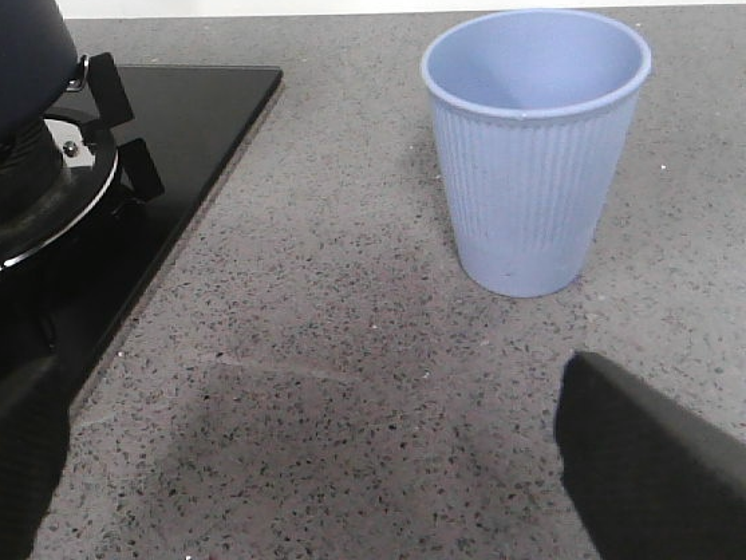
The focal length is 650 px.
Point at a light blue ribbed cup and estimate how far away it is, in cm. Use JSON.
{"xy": [535, 145], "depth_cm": 23.2}
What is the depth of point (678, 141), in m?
0.371
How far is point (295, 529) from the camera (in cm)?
23.9
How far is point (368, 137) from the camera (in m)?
0.424
